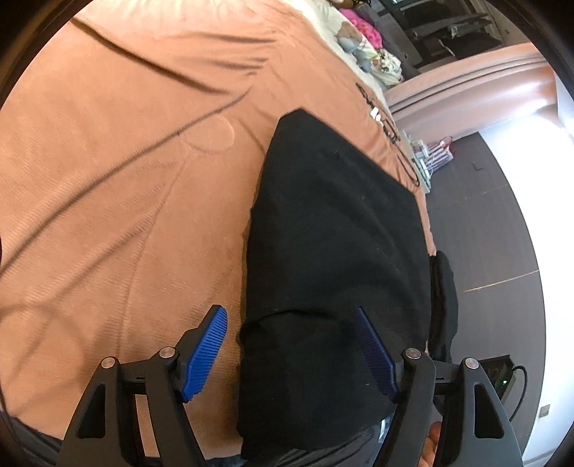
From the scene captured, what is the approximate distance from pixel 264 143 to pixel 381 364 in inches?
7.66

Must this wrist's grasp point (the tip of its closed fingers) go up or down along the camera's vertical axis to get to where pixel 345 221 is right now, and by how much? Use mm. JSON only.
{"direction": "up", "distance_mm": 56}

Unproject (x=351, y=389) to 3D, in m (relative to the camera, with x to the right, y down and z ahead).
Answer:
(0.039, 0.084, 0.111)

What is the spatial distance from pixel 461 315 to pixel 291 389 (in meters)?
1.535

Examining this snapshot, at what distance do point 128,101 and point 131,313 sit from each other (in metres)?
0.143

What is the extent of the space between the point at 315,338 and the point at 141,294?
0.098 m

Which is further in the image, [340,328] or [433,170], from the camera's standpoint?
[433,170]

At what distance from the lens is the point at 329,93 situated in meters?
0.354

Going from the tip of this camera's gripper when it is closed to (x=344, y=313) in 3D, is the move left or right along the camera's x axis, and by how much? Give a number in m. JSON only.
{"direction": "right", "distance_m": 0.037}

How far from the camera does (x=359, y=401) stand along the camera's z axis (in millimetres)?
109

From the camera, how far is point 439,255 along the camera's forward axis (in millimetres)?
520

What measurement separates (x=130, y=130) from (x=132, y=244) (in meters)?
0.078

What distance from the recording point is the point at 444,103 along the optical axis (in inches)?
40.55

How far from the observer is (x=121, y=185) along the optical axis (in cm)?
9.6

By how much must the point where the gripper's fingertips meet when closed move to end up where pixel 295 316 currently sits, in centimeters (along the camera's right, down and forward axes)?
(0.5, 0.3, -0.7)

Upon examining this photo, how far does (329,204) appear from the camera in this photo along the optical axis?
0.163 metres

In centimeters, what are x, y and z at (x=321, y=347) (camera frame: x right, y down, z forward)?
(2.0, 5.6, 11.8)

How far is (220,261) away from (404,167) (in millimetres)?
636

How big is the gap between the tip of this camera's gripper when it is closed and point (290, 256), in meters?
0.031

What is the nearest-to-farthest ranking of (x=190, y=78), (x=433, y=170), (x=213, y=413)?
(x=213, y=413) → (x=190, y=78) → (x=433, y=170)

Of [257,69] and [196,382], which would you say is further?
[257,69]

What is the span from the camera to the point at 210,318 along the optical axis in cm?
9.5

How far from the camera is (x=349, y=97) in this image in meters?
0.430

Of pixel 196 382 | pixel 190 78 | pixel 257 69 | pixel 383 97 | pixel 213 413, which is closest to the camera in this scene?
pixel 196 382

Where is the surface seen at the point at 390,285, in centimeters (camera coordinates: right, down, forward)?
(8.1, 2.7, 15.9)

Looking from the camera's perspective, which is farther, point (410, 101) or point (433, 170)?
point (433, 170)

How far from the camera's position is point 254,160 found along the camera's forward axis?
0.575 feet
